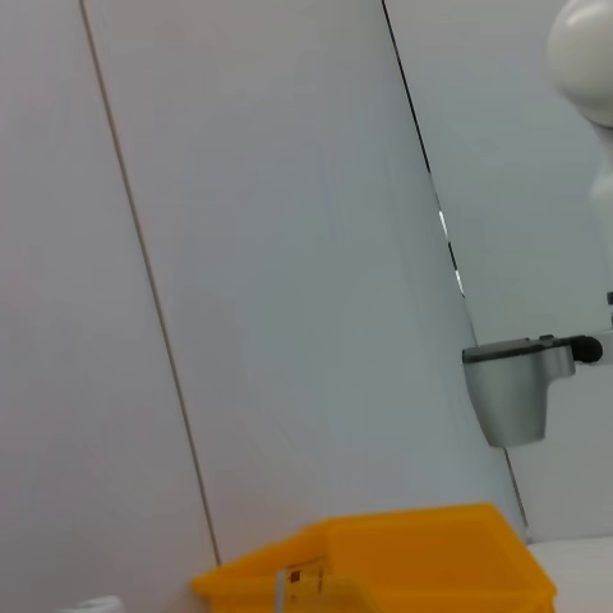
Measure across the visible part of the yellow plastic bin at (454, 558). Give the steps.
True size ≈ 22.5 cm
Opposite edges: (240, 558), (533, 558)
Apparent size = 533 − 240 = 293 px
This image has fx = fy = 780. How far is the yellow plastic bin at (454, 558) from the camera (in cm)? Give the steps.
Depth = focal length × true size ÷ apparent size = 780 × 22.5 ÷ 293 = 59.9 cm
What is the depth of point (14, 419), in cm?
51.4
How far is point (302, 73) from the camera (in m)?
0.800
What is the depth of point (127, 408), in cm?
57.3
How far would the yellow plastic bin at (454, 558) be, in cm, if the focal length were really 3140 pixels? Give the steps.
Depth = focal length × true size ÷ apparent size = 3140 × 22.5 ÷ 293 = 241.1 cm
